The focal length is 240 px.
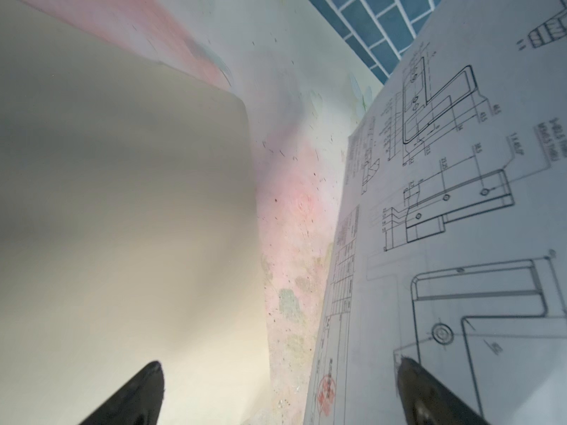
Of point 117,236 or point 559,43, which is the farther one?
point 117,236

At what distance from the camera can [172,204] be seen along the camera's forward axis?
0.195 m

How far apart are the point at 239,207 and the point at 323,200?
0.538 feet

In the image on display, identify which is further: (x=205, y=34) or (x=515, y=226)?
(x=205, y=34)

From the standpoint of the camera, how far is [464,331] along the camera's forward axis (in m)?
0.097

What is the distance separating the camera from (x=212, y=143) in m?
0.232

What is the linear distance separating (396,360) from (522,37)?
158 millimetres

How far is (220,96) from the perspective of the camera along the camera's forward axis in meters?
0.247

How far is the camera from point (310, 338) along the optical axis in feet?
1.013

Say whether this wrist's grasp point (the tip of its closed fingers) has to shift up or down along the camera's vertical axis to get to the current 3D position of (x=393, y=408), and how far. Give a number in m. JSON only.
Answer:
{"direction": "down", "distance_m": 0.031}

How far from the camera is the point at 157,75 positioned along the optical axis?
202 mm

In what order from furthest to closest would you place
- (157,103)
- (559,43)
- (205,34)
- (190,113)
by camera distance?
(205,34)
(190,113)
(157,103)
(559,43)

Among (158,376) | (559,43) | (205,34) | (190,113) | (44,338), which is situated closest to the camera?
(158,376)

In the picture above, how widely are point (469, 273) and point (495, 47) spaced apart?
0.115 meters

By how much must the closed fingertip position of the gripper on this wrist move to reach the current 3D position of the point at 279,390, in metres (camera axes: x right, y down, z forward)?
(-0.002, 0.133, 0.169)

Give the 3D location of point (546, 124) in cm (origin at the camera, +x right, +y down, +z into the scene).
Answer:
(10.1, -3.2, 9.6)

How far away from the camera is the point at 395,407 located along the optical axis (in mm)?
108

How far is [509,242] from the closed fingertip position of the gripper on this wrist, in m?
0.105

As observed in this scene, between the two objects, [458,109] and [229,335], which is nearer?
[458,109]

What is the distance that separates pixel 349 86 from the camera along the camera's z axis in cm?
48.1

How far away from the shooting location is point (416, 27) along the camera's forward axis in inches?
20.19

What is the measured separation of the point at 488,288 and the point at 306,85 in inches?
13.46

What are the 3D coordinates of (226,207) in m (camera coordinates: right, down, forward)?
(-0.057, -0.004, 0.234)

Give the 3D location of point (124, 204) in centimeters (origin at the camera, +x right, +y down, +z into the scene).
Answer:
(-11.4, -0.5, 17.0)

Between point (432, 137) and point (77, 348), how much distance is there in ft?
0.826

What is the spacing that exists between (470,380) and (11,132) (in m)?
0.252

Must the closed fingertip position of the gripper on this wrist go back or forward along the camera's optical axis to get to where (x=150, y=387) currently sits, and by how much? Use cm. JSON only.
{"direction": "back", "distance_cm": 1.8}
